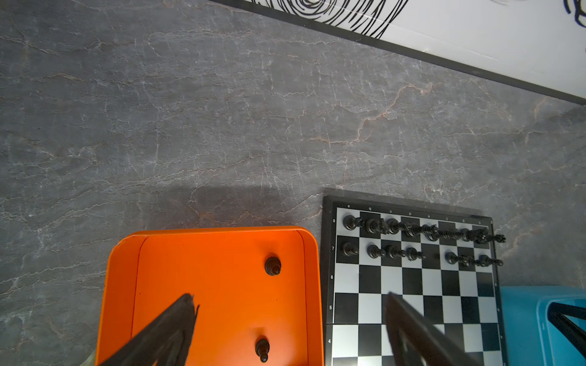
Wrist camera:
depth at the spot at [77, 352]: 19.7 cm.
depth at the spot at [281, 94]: 29.5 cm.
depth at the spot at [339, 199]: 26.8 cm.
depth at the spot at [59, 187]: 21.6 cm.
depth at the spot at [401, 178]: 31.8 cm.
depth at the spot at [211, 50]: 28.2 cm.
